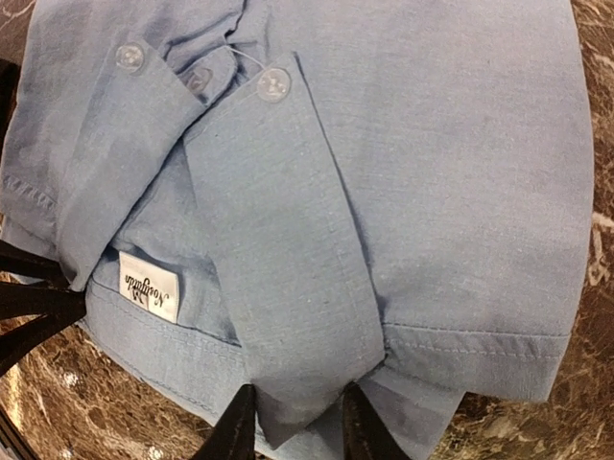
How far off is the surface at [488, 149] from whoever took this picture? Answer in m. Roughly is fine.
0.08 m
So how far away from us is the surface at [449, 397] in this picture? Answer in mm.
89 mm
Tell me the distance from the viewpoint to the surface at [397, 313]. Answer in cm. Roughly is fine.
9 cm
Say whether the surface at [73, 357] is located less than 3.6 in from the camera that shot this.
no
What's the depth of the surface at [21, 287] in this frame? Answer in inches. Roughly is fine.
4 in
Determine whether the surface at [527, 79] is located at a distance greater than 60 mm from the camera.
yes
